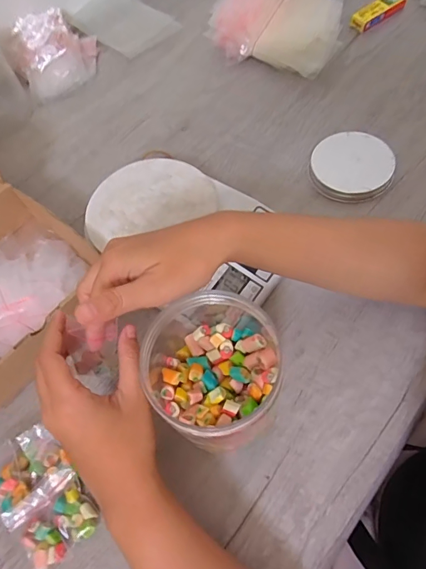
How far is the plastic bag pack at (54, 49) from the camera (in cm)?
58.4
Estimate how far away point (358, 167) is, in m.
0.447
